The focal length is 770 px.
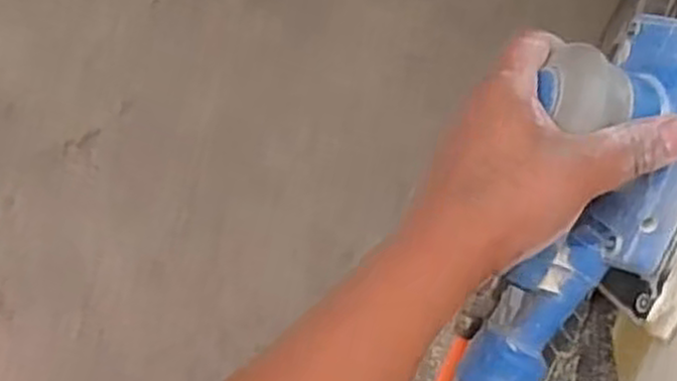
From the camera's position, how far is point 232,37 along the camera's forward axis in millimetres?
1247

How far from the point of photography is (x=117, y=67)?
1.237 metres

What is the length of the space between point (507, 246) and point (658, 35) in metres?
0.144

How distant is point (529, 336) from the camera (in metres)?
0.399

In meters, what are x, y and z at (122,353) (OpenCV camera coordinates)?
(-0.332, 0.249, 1.174)

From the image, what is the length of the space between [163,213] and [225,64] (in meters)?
0.260

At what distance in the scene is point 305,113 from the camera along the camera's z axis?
1231 mm

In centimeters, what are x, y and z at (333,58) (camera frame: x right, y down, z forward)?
(-0.8, -21.5, 125.0)

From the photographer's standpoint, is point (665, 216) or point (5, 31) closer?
point (665, 216)

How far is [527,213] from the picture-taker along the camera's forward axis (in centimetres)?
33.4

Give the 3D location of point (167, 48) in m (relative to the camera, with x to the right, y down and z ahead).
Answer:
(-0.280, -0.232, 1.248)

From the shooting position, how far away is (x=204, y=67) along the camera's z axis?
1.241 m

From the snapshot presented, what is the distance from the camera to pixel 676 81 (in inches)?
14.44

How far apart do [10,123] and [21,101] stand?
39 millimetres

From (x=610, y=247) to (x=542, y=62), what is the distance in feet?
0.318

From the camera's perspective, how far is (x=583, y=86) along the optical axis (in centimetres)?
35.8

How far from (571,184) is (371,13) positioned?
0.988 metres

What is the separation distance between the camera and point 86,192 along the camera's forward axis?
1192mm

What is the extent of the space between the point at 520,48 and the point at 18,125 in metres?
1.000
